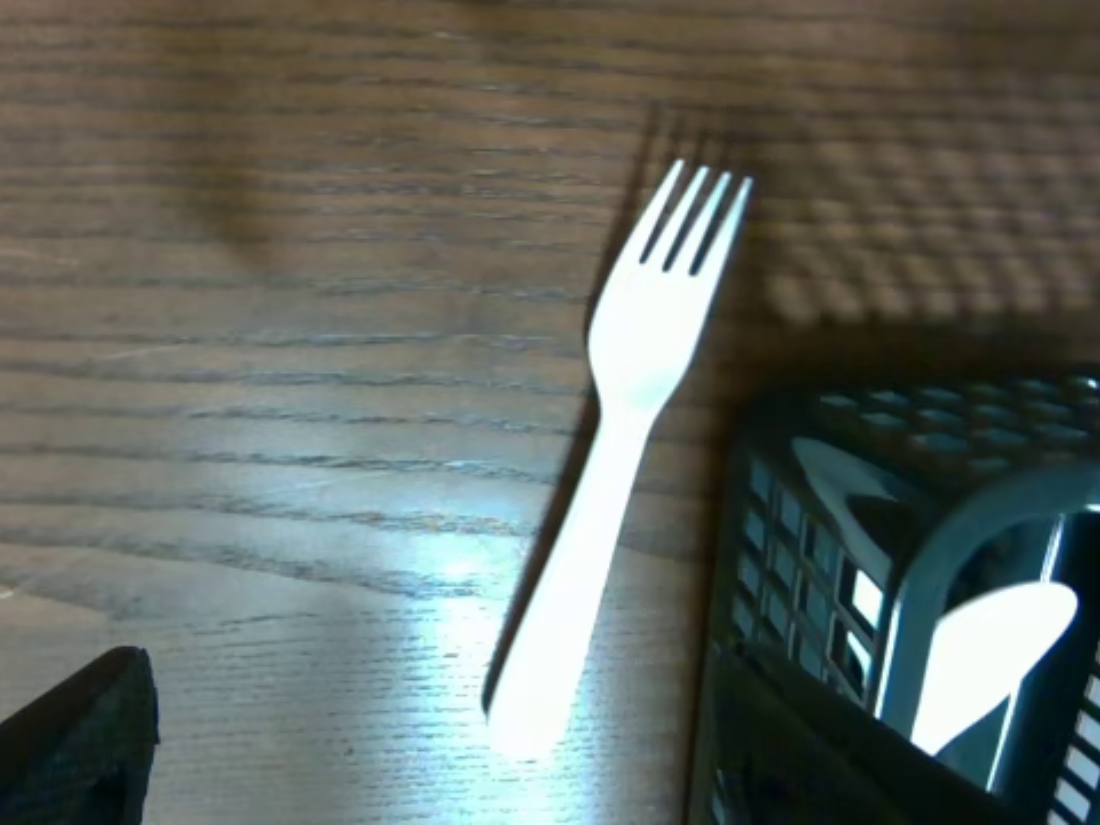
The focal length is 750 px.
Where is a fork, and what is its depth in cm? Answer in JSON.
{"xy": [654, 301], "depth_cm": 17.4}
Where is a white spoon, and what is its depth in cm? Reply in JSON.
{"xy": [995, 633], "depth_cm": 19.5}
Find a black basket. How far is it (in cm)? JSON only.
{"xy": [924, 493], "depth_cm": 13.0}
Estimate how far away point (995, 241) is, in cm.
17.9
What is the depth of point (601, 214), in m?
0.167
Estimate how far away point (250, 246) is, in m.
0.161
